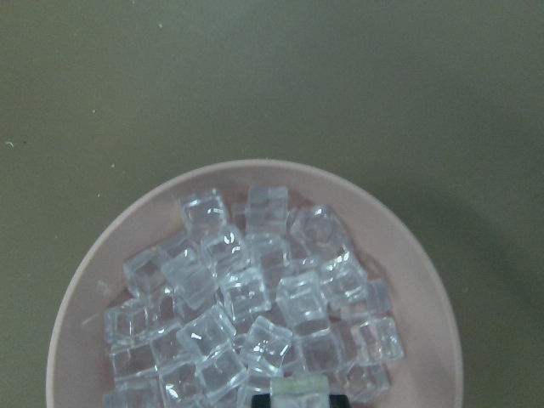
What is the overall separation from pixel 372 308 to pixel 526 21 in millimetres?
297

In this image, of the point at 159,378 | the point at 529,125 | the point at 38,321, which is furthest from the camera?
the point at 529,125

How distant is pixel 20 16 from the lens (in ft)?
1.091

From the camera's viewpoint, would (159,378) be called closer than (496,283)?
Yes

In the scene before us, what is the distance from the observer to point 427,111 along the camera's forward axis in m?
0.327

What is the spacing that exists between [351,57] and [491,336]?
246 millimetres

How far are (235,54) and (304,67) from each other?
0.193ft

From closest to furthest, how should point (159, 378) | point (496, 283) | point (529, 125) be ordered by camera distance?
point (159, 378)
point (496, 283)
point (529, 125)

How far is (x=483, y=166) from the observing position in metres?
0.321

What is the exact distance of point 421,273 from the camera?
0.902ft

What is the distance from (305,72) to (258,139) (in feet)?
0.239

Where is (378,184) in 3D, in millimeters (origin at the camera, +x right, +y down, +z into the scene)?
(83, -17, 308)

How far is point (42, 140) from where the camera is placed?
1.016 ft

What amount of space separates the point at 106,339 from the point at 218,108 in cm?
18.8

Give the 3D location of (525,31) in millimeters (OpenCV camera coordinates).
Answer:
(223, -154, 346)

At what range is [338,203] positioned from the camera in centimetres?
27.4

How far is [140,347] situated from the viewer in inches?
9.66

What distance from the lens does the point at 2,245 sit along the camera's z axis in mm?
289

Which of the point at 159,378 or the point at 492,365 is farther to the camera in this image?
the point at 492,365

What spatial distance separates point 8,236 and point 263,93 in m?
0.222

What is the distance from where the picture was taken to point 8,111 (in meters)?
0.313

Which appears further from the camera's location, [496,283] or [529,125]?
[529,125]

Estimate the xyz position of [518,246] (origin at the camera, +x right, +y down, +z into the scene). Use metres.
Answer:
(0.193, 0.031, 0.311)
